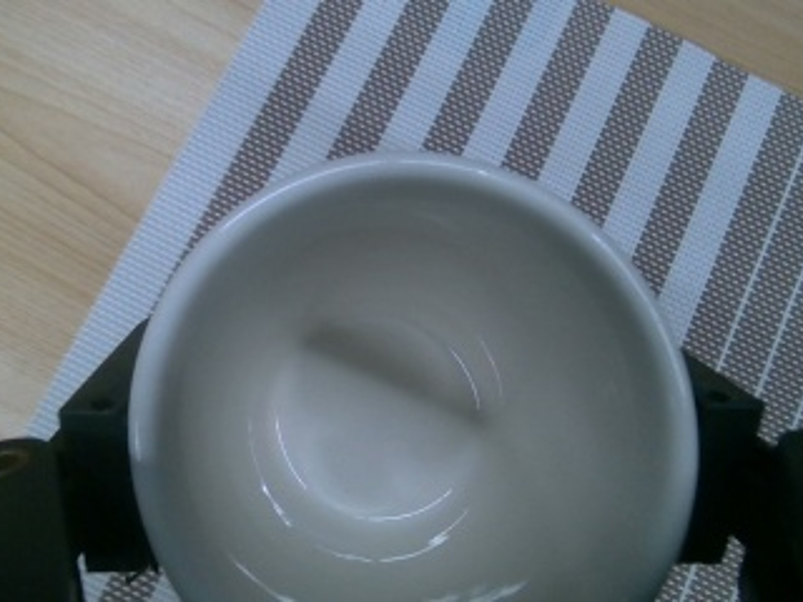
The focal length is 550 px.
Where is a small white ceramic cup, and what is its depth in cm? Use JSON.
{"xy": [415, 432], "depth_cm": 11.4}
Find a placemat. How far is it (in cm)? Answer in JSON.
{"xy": [713, 169], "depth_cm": 16.0}
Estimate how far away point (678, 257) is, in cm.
15.6
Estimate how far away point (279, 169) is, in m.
0.152
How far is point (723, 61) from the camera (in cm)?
16.4
